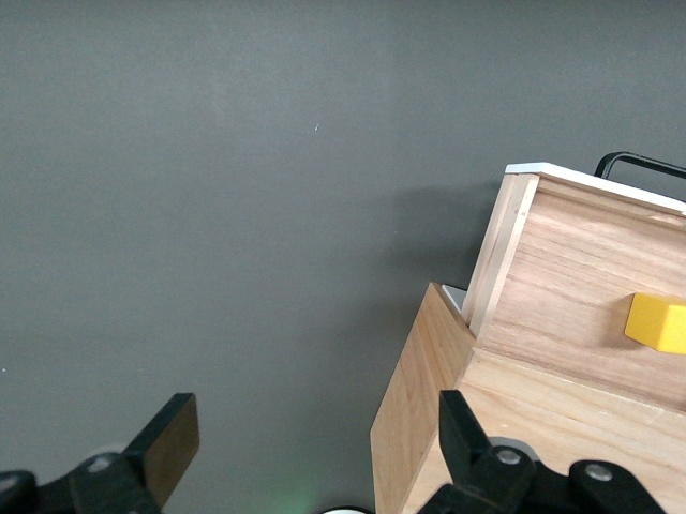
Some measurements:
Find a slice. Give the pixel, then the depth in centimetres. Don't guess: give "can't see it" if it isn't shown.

can't see it

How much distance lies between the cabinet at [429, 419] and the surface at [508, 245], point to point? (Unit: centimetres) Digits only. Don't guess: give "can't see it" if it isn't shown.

18.9

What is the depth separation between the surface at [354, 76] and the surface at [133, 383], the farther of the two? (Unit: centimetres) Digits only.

11.4

